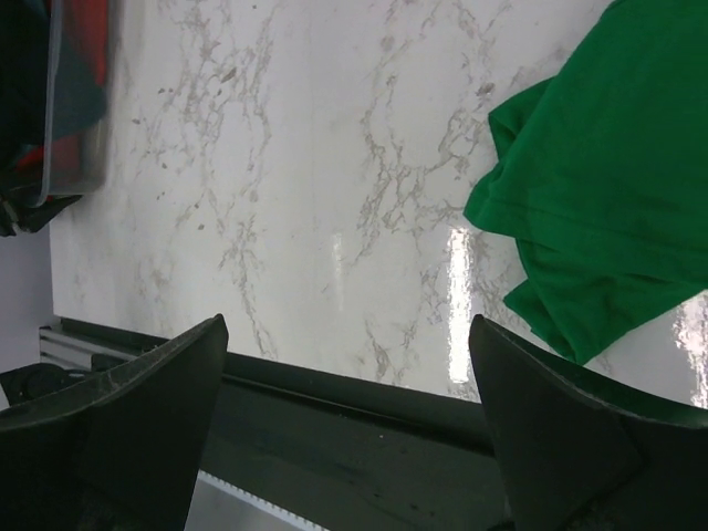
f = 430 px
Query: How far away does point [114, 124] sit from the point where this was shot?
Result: Its depth is about 59.2 cm.
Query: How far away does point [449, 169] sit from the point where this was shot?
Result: Its depth is about 32.2 cm.
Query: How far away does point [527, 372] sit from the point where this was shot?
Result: Its depth is about 10.1 cm.
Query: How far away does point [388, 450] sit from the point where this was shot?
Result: Its depth is about 36.4 cm.
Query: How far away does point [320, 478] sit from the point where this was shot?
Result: Its depth is about 40.6 cm.
